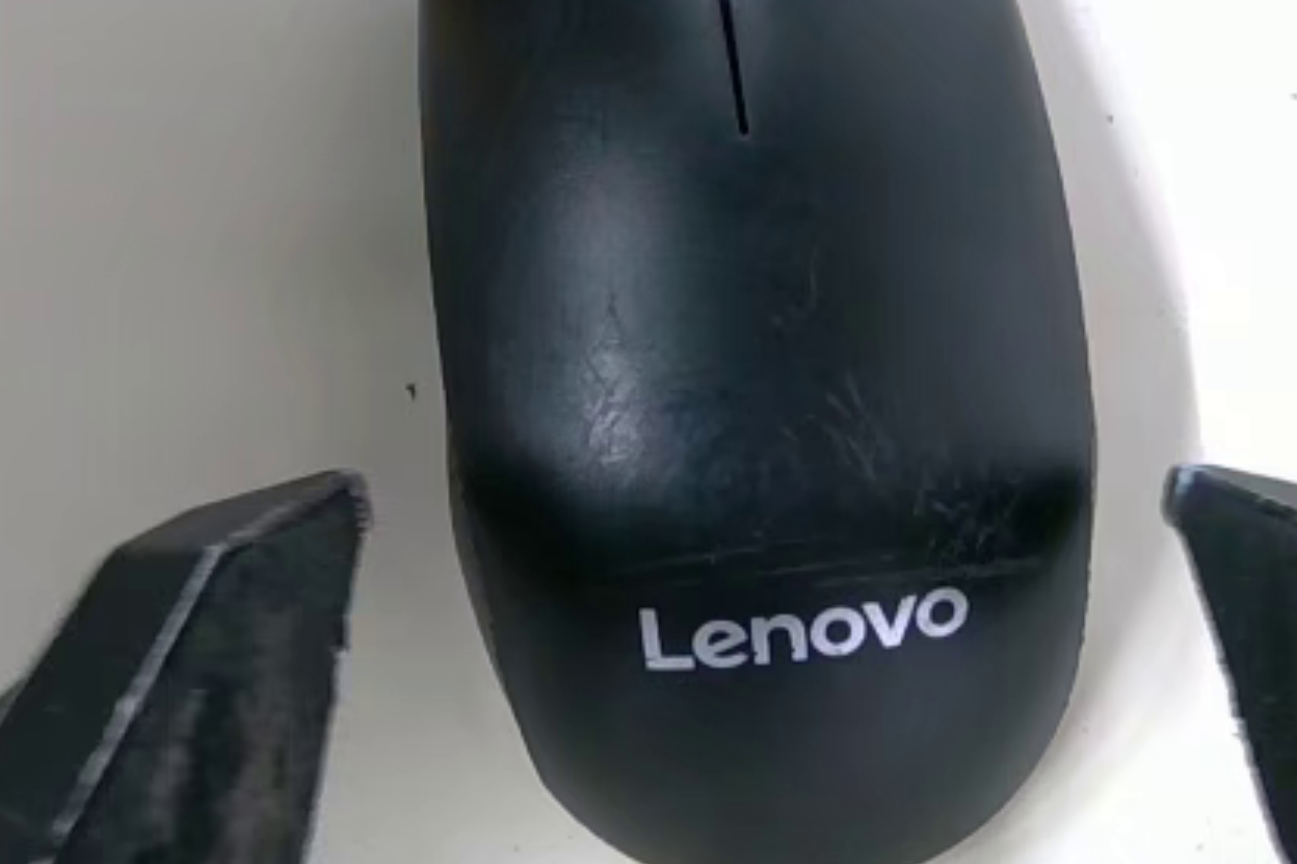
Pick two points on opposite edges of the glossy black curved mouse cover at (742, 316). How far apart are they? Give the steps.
Physical size ~ 5.7 cm
Edges: (442, 345), (1072, 286)
Size in the image = sqrt((1072 - 442)**2 + (345 - 286)**2) = 633 px
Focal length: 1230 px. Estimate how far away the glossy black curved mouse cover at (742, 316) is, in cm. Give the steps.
Depth = focal length * physical size / size in the image = 1230 * 5.7 / 633 = 11.1 cm
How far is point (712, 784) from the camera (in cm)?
10.0
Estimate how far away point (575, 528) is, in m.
0.10
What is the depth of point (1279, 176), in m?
0.13
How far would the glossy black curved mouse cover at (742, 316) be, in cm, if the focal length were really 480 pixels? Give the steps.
Depth = focal length * physical size / size in the image = 480 * 5.7 / 633 = 4.3 cm
